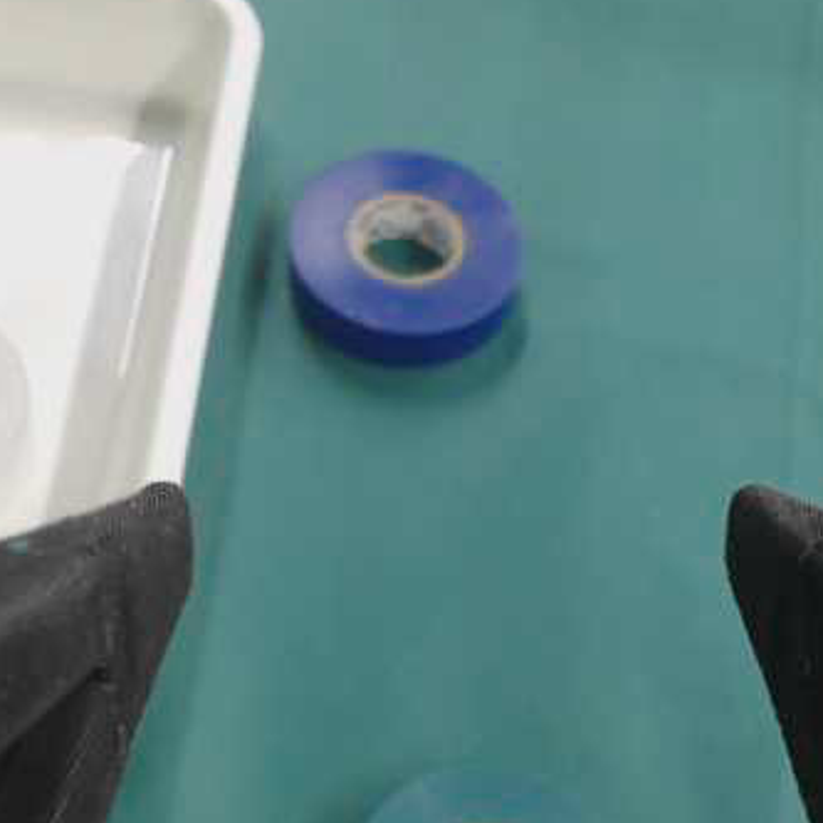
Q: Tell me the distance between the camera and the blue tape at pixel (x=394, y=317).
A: 477 millimeters
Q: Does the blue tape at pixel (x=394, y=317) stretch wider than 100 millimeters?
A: no
